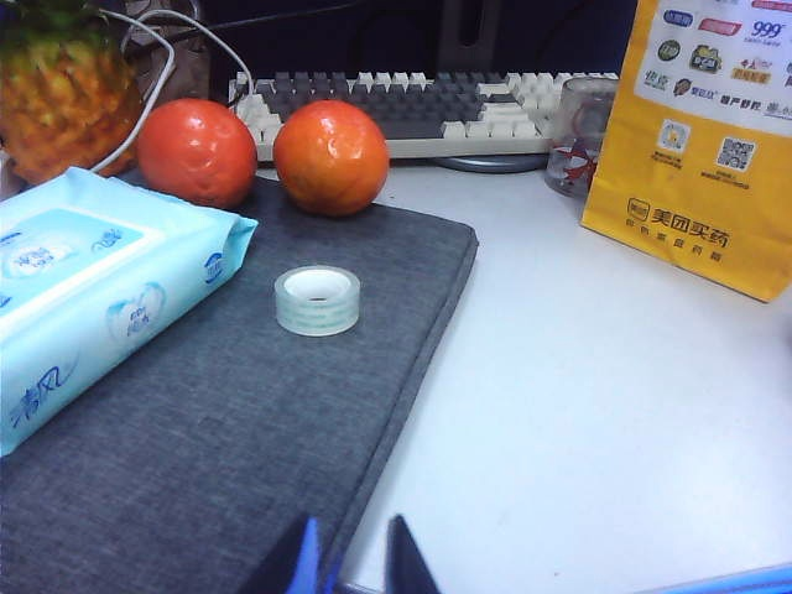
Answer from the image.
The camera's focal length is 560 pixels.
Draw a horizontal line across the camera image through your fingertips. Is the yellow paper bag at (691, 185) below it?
no

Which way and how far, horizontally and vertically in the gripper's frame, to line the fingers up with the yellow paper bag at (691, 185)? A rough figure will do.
0.20 m to the right, then 0.04 m down

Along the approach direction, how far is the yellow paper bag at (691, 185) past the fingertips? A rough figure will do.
0.32 m

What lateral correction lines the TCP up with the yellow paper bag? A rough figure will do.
0.20 m to the right

